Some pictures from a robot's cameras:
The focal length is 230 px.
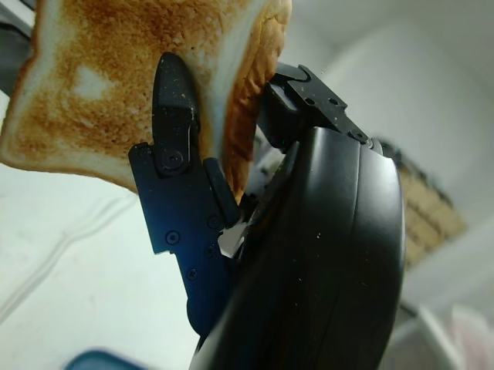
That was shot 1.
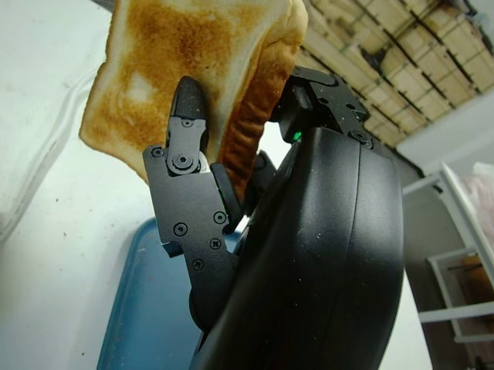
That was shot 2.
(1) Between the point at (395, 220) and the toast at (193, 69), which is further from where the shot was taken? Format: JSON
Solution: {"value": "toast at (193, 69)"}
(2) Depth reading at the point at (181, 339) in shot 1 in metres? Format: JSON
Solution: {"value_m": 0.36}
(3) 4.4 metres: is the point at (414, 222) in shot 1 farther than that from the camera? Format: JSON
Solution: {"value": false}
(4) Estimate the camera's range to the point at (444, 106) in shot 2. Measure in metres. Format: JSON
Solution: {"value_m": 2.43}
